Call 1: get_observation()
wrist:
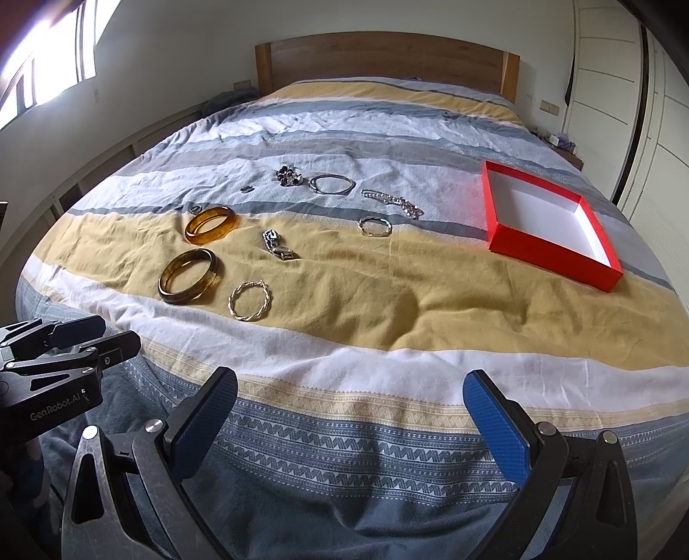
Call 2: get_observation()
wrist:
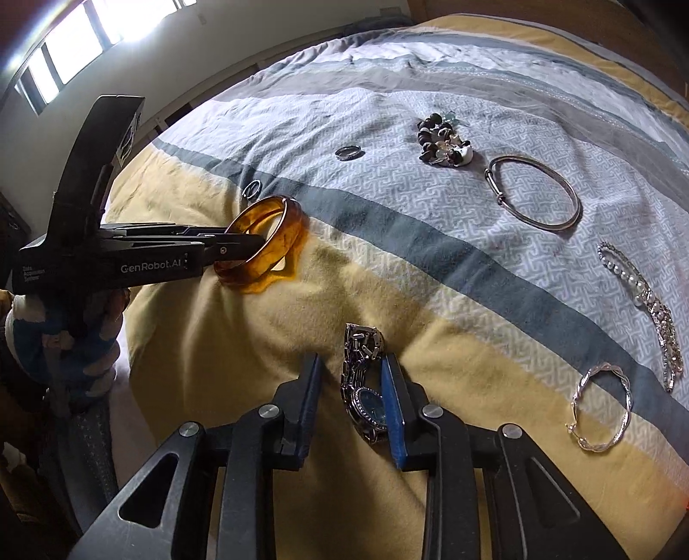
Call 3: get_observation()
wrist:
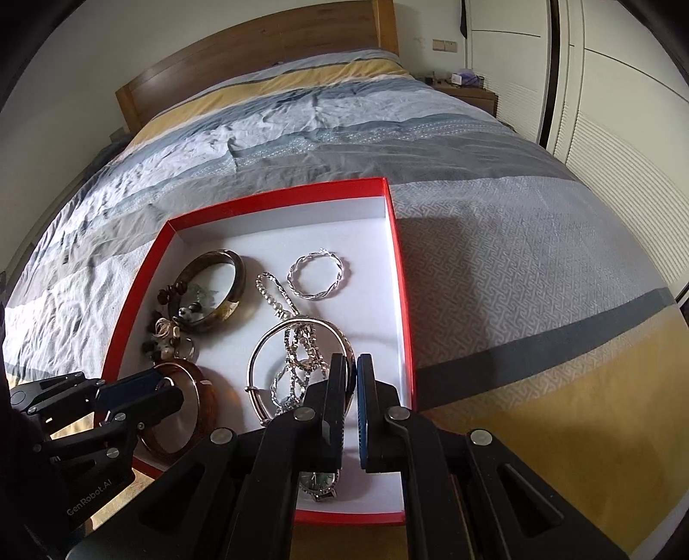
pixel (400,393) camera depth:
13.2 cm.
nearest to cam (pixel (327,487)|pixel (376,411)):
Pixel (376,411).
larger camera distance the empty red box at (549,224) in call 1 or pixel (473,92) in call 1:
Pixel (473,92) in call 1.
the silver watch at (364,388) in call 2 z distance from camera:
10.1 cm.
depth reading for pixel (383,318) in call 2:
11.1 cm.
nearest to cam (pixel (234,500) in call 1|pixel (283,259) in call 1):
Pixel (234,500) in call 1.
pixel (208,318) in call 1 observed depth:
21.3 cm.
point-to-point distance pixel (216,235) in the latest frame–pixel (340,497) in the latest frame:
22.6 cm.
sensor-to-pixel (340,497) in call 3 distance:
10.4 cm.
